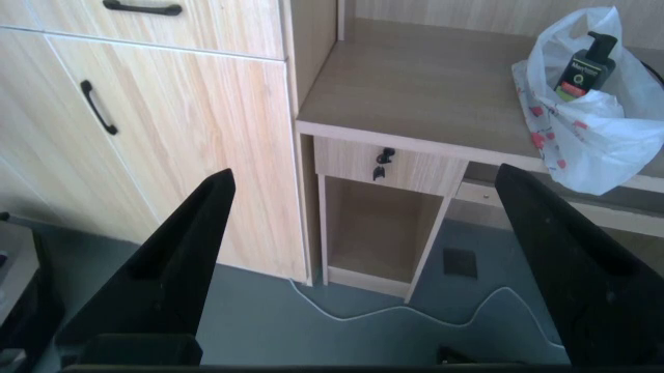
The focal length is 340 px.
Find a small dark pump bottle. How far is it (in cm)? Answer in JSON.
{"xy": [591, 66], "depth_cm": 58.3}
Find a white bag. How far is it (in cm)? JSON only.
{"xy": [598, 133], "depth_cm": 48.6}
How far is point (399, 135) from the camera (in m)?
0.589
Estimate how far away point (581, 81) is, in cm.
60.2
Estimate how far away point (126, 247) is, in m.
1.168
